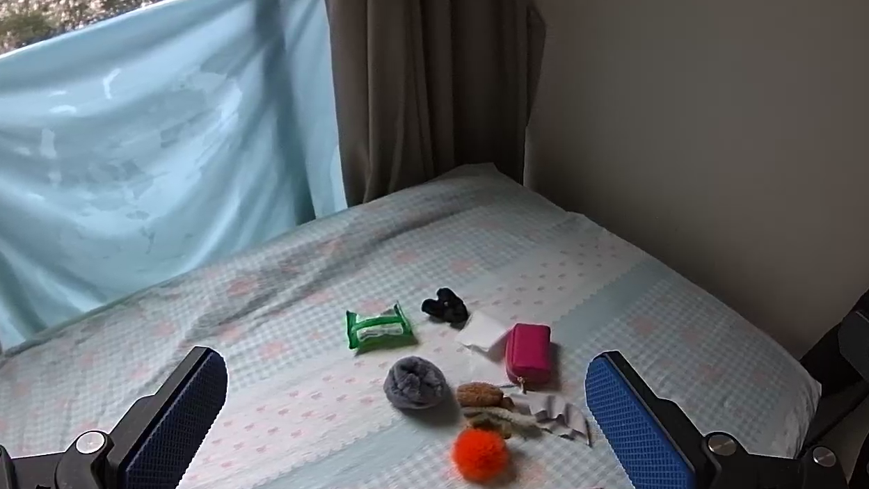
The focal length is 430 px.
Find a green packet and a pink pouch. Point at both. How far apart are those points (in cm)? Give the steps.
Green packet: at (382, 331), depth: about 70.1 cm
Pink pouch: at (529, 340), depth: about 64.8 cm
Difference in the image plane: about 23.6 cm
Depth difference = 70.1 - 64.8 = 5.3 cm
Distance = sqrt(difference in the image plane^2 + depth difference^2) = sqrt(23.6^2 + 5.3^2) = 24.2 cm
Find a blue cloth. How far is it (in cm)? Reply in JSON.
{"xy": [85, 167], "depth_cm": 81.7}
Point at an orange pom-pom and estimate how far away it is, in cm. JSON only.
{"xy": [479, 453], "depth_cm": 48.9}
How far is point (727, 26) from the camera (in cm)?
59.5
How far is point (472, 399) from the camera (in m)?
0.574
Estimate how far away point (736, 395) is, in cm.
52.2
